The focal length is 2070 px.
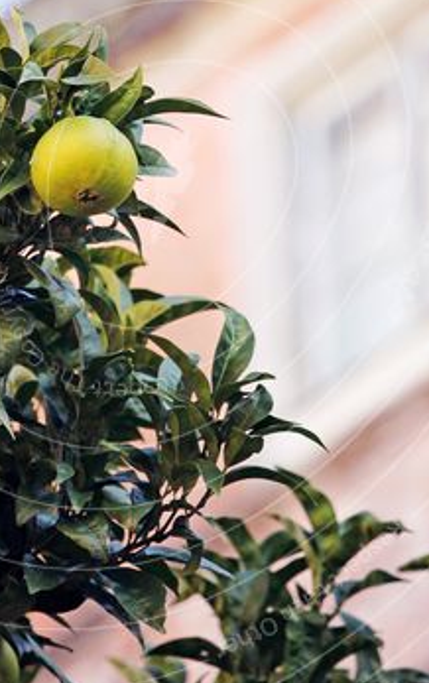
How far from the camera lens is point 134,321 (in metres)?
2.77

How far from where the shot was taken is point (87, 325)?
8.37 feet

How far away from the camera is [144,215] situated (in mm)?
2664

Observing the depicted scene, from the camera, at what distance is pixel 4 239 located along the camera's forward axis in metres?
2.53

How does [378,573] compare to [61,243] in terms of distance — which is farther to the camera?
[378,573]

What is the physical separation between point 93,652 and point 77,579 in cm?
433

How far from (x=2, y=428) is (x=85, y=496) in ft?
0.48

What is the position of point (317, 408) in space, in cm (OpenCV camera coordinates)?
(32, 21, 646)

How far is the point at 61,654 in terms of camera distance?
7047mm

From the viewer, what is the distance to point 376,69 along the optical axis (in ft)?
20.8

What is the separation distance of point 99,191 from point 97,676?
4.50 meters

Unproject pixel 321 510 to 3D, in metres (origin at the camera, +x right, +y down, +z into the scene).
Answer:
(0.17, 0.27, 3.29)

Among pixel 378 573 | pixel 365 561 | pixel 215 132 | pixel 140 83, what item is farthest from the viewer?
pixel 215 132

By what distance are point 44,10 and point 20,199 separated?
4.52 m

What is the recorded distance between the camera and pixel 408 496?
243 inches

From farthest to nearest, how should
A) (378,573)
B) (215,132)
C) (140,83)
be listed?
(215,132)
(378,573)
(140,83)

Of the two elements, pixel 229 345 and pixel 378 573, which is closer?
pixel 229 345

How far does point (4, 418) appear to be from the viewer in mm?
2296

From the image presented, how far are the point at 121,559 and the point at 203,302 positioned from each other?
341 mm

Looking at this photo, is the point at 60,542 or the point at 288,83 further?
the point at 288,83

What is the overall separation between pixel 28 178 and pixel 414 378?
373 centimetres

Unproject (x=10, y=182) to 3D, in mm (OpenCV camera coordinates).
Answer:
(-245, -192, 2481)

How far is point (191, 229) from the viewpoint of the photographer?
278 inches
